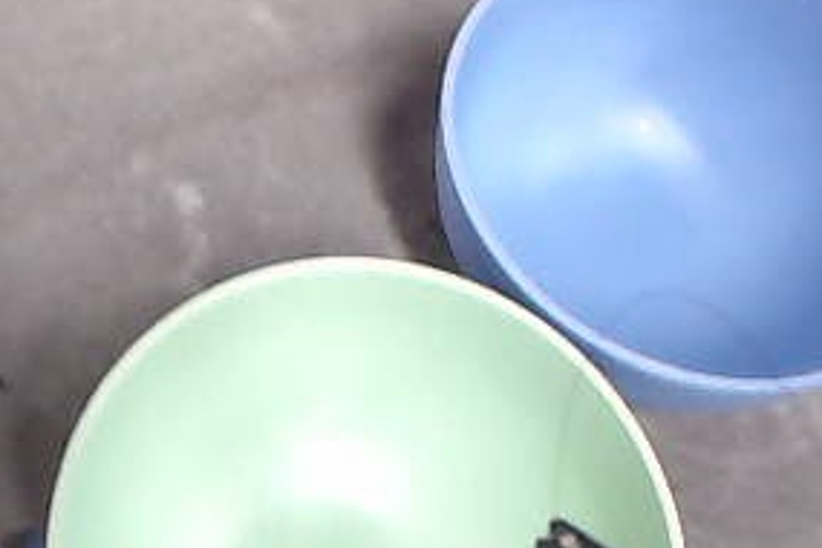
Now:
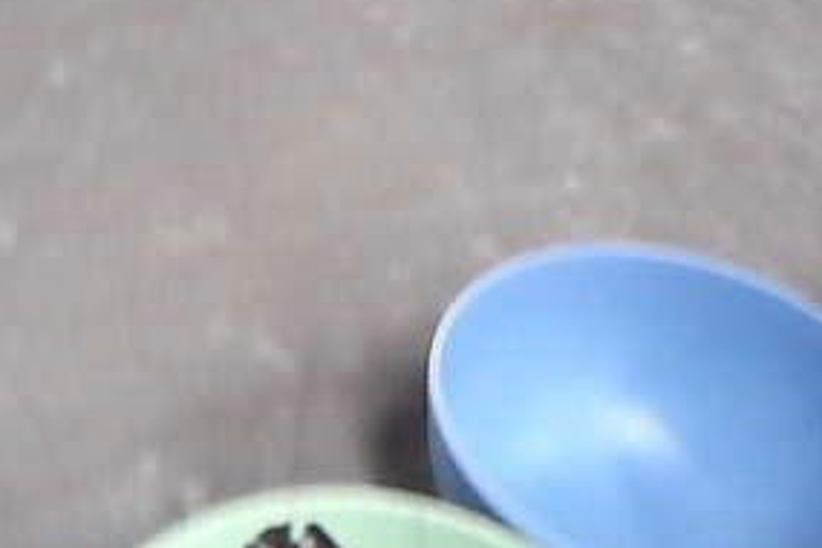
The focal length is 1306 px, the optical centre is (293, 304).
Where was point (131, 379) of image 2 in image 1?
[116, 54]
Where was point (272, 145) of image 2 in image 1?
out of view
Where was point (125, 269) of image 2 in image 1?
out of view
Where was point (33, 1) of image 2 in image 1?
out of view
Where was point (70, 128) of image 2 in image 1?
out of view
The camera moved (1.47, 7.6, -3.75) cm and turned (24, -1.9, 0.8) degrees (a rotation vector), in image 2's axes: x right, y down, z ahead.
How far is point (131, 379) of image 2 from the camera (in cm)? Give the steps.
Match in image 1: (116, 54)
Lens distortion: small
Without the rotation = (116, 54) rotated by (-24, 1.9, -0.8) degrees = (160, 612)
Disparity in y = 612 - 379 = 233 px
Pixels from centre = 612 - 304 = 308 px
Depth = (focal length * move down - pixels from centre * move ahead) / disparity = (1306 * 7.6 - 308 * (-3.75)) / 233 = (9925.6 - (-1155)) / 233 = 11080.6 / 233 = 47.6 cm
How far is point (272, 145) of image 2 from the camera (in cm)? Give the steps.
Match in image 1: out of view, so can't triangulate
Estimated depth ≈ 59.2 cm
